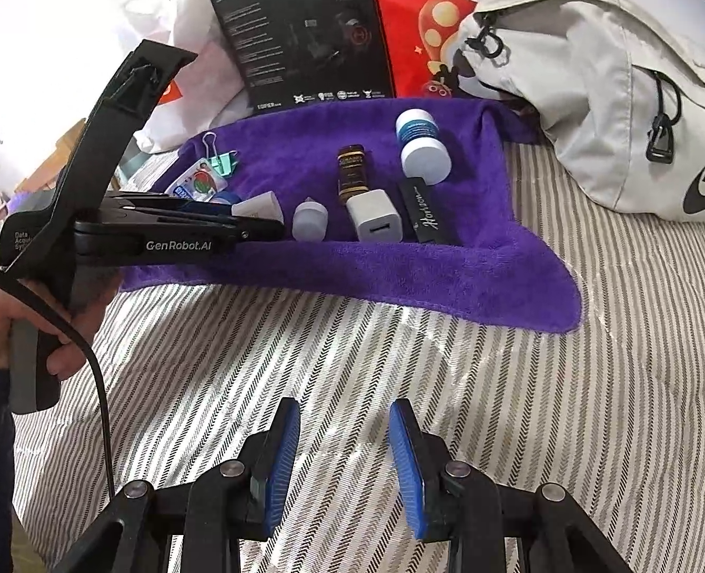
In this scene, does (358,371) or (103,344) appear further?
(103,344)

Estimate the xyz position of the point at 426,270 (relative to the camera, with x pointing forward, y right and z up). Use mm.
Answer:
(158, 37, 8)

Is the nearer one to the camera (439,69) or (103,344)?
(103,344)

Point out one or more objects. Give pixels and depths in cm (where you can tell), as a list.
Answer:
- grey Nike bag (628,114)
- striped bed cover (391,346): 16.9 cm

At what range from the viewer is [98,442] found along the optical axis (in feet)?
0.530

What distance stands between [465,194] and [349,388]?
0.530 ft

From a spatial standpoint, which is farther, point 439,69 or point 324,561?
point 439,69

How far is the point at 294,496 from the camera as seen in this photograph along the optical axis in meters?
0.129

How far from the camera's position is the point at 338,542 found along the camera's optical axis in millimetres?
112

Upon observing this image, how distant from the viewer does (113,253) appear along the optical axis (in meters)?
0.110

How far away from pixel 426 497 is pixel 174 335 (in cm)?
20.5

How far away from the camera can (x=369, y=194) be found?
202 millimetres

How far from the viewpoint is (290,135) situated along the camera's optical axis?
32.4 cm

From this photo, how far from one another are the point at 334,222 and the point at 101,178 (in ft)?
0.518

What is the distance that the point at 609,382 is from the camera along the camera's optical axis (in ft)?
0.419

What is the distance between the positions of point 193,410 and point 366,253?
0.448 feet

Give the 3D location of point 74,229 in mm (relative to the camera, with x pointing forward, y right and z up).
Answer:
(96, -113, 28)

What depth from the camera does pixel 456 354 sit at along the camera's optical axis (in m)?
0.158
